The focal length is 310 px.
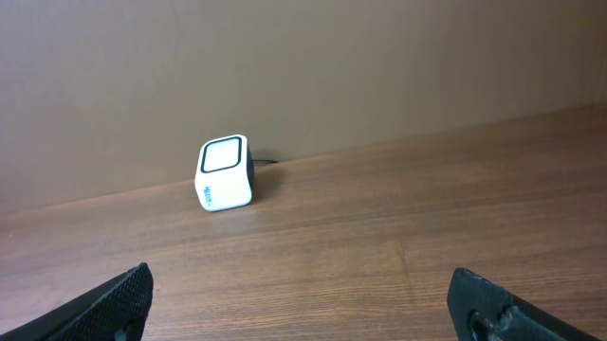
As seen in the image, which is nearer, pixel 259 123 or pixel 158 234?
pixel 158 234

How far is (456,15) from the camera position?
0.503 m

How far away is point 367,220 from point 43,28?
0.647 m

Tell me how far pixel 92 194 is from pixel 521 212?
0.819m

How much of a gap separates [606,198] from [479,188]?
12.5 cm

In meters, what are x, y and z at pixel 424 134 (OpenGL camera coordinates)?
(0.243, 0.069, -0.602)

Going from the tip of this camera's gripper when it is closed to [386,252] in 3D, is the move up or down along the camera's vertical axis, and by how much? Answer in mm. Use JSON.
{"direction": "down", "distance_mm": 60}

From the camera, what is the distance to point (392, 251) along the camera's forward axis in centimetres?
34.9

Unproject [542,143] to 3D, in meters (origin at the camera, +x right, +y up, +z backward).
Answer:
(0.380, 0.041, -0.479)

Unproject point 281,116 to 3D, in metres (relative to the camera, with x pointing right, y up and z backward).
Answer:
(-0.038, 0.104, -0.599)

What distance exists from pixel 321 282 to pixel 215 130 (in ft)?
1.316

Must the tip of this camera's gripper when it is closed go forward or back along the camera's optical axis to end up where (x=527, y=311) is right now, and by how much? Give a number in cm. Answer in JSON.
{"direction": "back", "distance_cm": 2.9}

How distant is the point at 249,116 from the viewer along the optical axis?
0.603 meters

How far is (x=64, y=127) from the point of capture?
24.84 inches

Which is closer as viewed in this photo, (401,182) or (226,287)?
(226,287)

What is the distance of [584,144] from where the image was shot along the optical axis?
45.1cm

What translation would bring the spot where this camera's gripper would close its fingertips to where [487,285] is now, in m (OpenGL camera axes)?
(0.048, 0.005, 0.017)

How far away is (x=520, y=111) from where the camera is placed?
57.3 cm

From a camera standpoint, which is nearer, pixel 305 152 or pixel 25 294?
pixel 25 294

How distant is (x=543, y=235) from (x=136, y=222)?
0.597 meters

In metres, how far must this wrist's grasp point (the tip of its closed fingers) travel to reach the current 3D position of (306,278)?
0.262

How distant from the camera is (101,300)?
0.235ft

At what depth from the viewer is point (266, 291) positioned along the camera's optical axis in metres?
0.336

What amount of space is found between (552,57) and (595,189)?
0.286 metres

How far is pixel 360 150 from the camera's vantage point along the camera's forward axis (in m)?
0.607

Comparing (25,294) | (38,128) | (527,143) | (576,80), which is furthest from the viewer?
(38,128)

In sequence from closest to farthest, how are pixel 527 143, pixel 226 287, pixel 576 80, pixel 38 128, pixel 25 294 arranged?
1. pixel 226 287
2. pixel 25 294
3. pixel 527 143
4. pixel 576 80
5. pixel 38 128
